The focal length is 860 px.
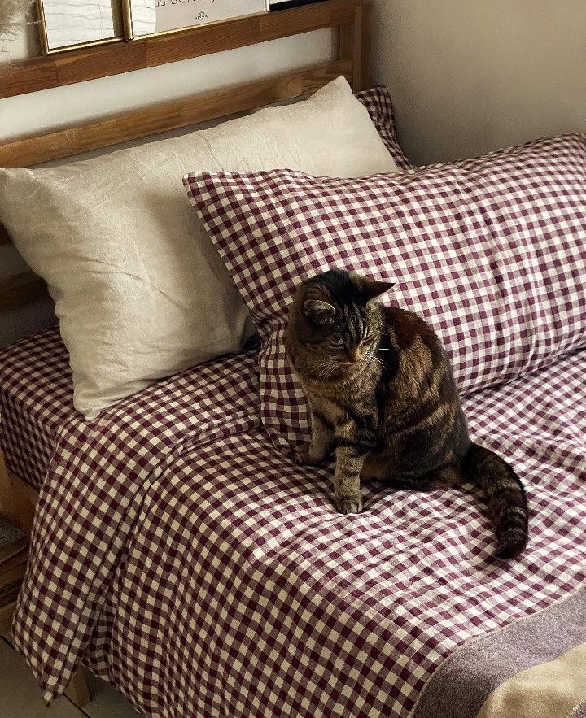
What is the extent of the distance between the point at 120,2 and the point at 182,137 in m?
0.30

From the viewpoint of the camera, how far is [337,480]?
1376 mm

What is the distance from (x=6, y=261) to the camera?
1.78 metres

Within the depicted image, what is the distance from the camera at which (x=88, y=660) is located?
1515mm

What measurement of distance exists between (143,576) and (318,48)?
142 cm

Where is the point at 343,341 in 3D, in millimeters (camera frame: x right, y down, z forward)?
(77, -26, 1315)

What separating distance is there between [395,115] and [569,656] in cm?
162

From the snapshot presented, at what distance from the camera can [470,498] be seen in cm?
140

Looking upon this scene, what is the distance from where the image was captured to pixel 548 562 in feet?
4.11

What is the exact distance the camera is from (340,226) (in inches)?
60.5

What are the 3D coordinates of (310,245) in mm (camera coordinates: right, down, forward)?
(30, -197, 1502)

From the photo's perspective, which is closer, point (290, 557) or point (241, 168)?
point (290, 557)

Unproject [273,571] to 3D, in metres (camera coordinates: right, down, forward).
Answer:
(-0.03, 0.30, 1.23)

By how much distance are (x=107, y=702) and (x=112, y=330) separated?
0.75m

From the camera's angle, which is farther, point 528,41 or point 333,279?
point 528,41

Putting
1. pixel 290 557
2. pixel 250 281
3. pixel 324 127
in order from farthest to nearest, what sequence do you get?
pixel 324 127
pixel 250 281
pixel 290 557

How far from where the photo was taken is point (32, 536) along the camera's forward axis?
1521mm

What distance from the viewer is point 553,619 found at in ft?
3.74

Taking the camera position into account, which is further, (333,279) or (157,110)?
(157,110)

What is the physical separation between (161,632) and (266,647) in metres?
0.25

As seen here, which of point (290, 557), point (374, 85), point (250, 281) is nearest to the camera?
point (290, 557)

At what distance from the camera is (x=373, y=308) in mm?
1370

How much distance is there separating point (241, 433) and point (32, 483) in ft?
1.61
